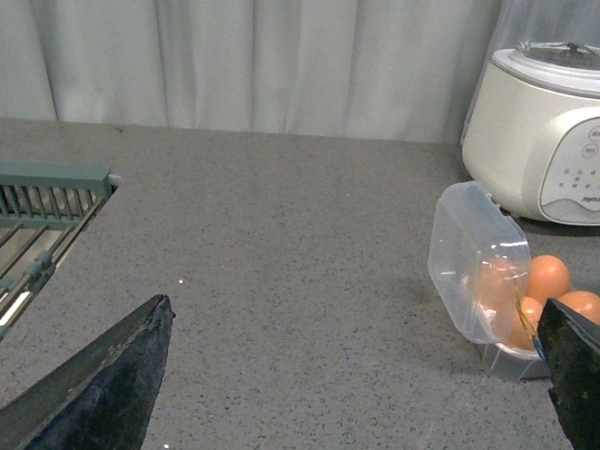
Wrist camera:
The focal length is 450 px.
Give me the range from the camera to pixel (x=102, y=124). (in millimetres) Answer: 751
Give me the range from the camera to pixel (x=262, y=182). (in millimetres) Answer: 605
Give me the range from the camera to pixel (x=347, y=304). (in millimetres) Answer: 408
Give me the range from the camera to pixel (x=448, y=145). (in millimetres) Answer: 749
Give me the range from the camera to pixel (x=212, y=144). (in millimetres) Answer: 704
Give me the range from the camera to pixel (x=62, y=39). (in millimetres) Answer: 680
